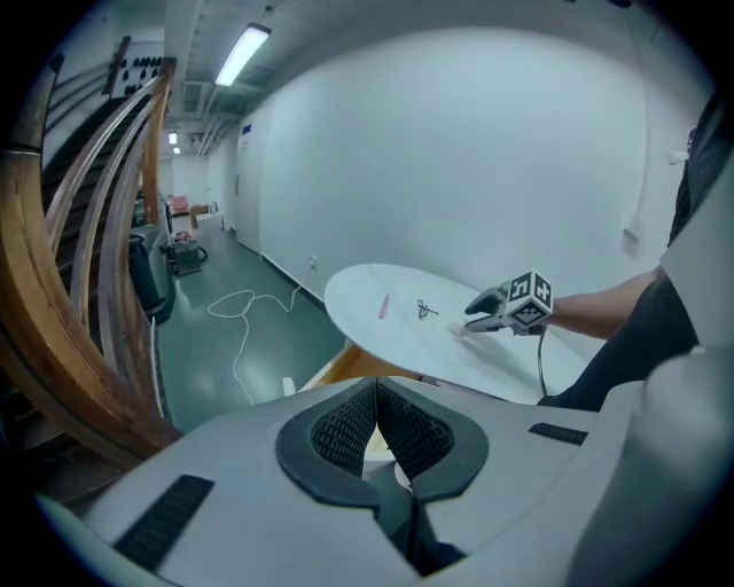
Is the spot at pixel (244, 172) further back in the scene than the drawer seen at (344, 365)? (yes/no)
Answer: Yes
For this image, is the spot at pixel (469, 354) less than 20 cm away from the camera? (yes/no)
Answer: No
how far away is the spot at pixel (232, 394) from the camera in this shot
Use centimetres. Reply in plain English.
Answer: Maybe 74 cm.
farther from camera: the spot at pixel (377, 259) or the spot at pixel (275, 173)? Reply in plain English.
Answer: The more distant is the spot at pixel (275, 173).
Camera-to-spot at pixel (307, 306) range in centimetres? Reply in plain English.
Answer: Maybe 155 cm.
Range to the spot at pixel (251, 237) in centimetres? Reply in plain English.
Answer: 217 cm, roughly.
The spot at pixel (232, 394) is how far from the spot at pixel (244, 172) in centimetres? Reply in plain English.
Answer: I'd say 276 cm.
